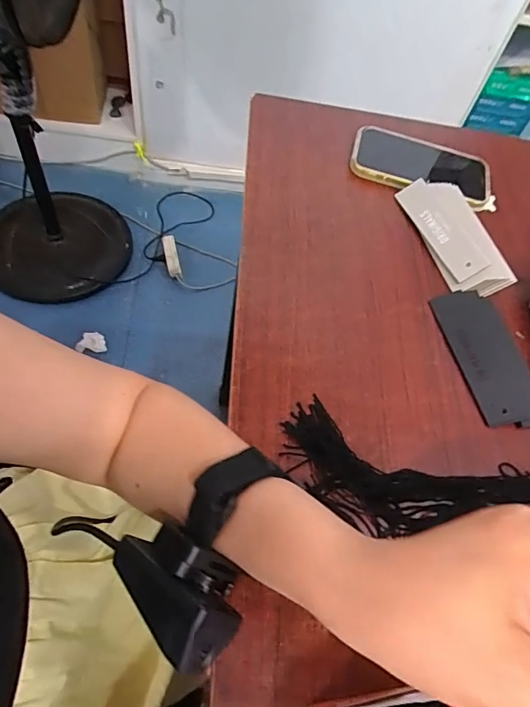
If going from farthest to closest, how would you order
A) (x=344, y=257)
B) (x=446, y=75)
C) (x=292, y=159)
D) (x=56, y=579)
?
1. (x=446, y=75)
2. (x=292, y=159)
3. (x=344, y=257)
4. (x=56, y=579)

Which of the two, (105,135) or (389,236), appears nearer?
(389,236)

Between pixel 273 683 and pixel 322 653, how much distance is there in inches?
1.29

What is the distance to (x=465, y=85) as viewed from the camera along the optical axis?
1268 millimetres

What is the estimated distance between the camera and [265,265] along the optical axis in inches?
16.93

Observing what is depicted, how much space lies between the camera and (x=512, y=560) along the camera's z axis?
0.482ft

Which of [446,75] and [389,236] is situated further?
[446,75]

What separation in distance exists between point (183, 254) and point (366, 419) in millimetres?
1222

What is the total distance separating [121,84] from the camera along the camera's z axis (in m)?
1.498

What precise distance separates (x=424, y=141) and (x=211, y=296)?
827 mm

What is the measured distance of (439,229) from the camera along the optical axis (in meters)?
0.465

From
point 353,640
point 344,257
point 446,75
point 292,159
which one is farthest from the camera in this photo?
point 446,75

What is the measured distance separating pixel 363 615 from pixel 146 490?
15.1 cm

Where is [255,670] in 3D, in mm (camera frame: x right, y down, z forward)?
(-6, 184, 271)

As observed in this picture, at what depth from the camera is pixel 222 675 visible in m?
0.267

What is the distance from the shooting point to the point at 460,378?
0.404 meters

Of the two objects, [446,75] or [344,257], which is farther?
[446,75]

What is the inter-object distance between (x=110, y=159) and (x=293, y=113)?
1.181m

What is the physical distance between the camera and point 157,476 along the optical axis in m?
0.264

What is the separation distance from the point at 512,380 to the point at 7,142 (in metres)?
1.594

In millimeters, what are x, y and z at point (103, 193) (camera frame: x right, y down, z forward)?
(-533, -528, 1542)

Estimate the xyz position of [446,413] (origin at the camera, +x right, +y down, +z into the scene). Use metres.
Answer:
(0.148, 0.049, 0.381)

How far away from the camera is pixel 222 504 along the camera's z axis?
22.0 centimetres
